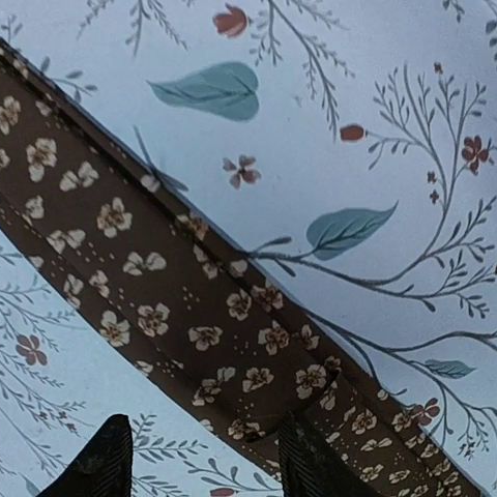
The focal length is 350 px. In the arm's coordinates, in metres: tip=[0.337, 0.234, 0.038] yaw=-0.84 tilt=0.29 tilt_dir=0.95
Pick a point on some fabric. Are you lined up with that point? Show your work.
Fabric: pixel (175, 299)
Where the gripper would land: (209, 390)
Offset right in the image ≈ -0.010 m
Offset up in the image ≈ 0.033 m
Image right, in the arm's axes = (cos(yaw), sin(yaw)) = (cos(-0.84), sin(-0.84)) = (0.667, -0.745)
Image up, in the arm's axes = (-sin(yaw), cos(yaw)) = (0.745, 0.667)
Move = offset right · image right + offset up · image up = -0.010 · (0.667, -0.745) + 0.033 · (0.745, 0.667) = (0.018, 0.029) m
New position = tip + move = (0.337, 0.234) + (0.018, 0.029) = (0.355, 0.263) m
Length of the move = √(0.018² + 0.029²) = 0.034 m
Lined up (within 0.02 m)? 0.034 ≥ 0.02, so no
